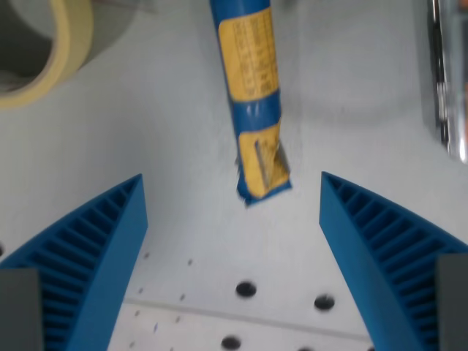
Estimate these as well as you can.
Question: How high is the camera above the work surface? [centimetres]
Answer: about 31 centimetres

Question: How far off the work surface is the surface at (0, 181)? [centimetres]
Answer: about 0 centimetres

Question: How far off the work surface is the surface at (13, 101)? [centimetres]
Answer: about 5 centimetres

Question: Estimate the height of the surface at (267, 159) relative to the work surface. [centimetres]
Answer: about 3 centimetres

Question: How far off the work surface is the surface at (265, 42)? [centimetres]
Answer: about 3 centimetres

